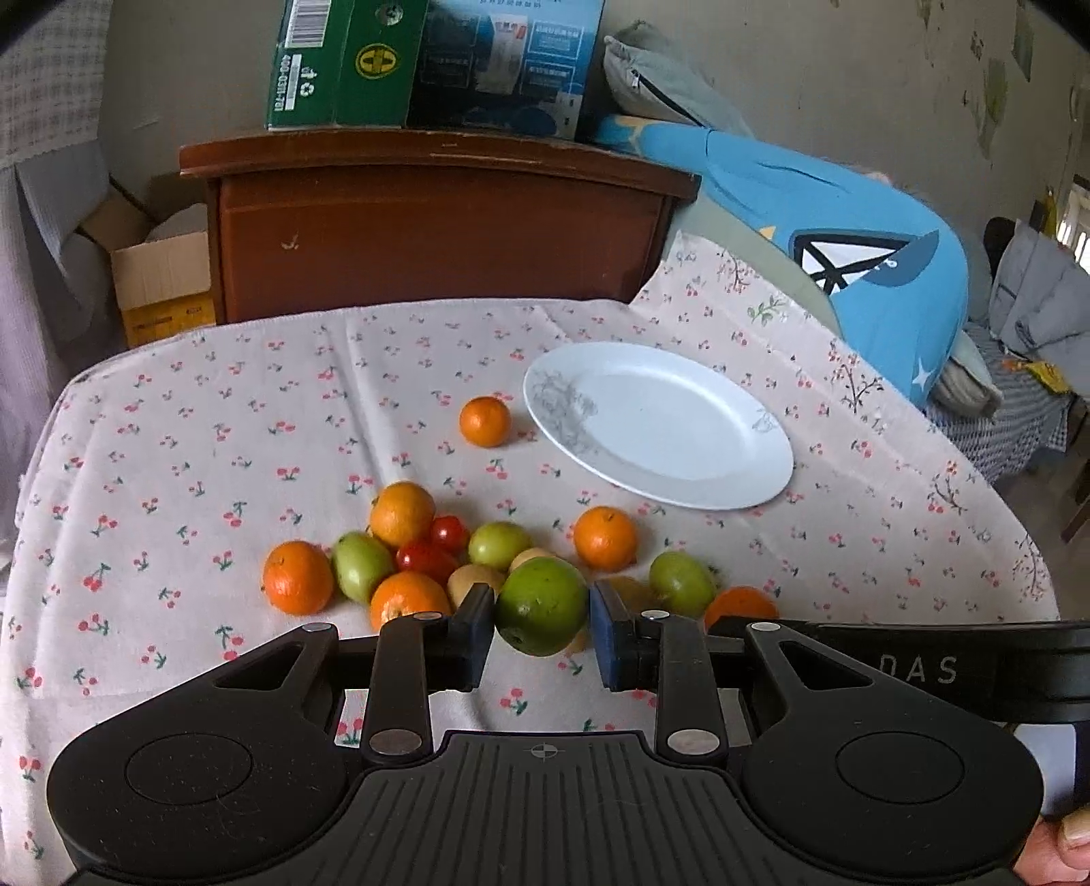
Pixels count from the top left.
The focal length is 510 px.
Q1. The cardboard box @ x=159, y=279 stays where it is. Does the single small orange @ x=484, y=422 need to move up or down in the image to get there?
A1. up

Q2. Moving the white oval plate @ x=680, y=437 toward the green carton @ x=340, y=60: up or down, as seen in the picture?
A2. up

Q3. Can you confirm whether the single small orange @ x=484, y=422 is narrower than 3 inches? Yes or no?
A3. yes

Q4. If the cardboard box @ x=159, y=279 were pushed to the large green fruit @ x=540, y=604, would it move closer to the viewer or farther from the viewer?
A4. closer

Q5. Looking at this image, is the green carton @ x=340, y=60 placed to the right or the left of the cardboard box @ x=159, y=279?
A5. right

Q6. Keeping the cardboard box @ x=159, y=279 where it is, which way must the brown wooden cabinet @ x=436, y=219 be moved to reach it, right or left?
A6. left

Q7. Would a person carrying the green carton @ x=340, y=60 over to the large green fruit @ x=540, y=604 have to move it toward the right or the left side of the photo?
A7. right

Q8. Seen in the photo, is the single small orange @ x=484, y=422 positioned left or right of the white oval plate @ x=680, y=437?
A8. left

